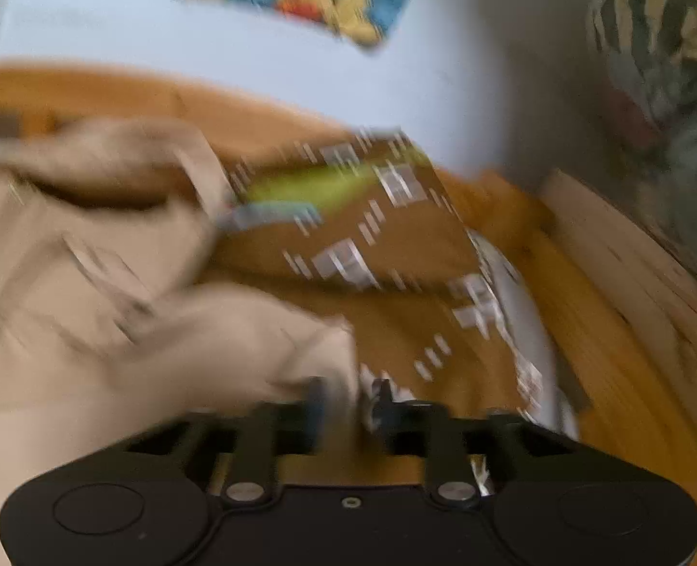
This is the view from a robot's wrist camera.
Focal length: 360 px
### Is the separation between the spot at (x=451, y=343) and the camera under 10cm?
No

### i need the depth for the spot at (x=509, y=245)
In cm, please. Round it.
Its depth is about 34cm.

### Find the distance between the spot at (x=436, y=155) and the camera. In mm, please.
I'd estimate 395mm.

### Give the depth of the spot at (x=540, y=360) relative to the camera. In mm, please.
231mm, roughly.

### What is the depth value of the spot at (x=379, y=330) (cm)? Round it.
Maybe 21cm.

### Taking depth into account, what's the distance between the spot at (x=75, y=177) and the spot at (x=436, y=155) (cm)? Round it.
About 37cm.

